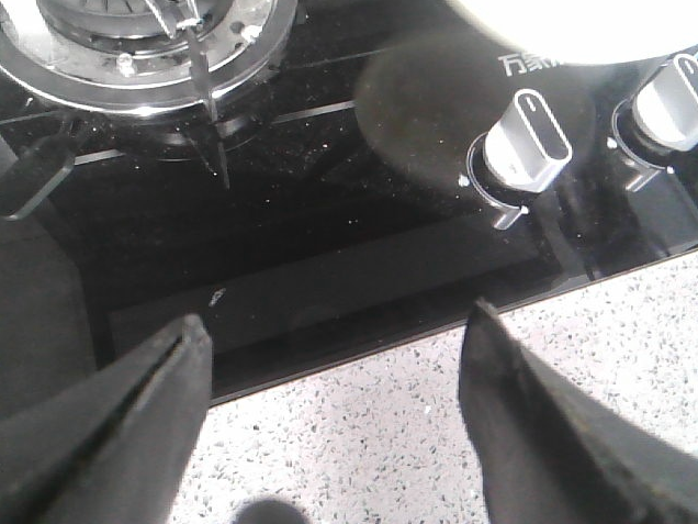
Does pixel (126, 468) appear deeper in the image than pixel (224, 26)?

nope

What is the distance between the camera and pixel (123, 157)?

approx. 27.3 centimeters

How far is pixel (34, 269) from me, looking through this camera?

approx. 24.6 centimeters

Depth to pixel (619, 265), please.

approx. 27.9 centimeters

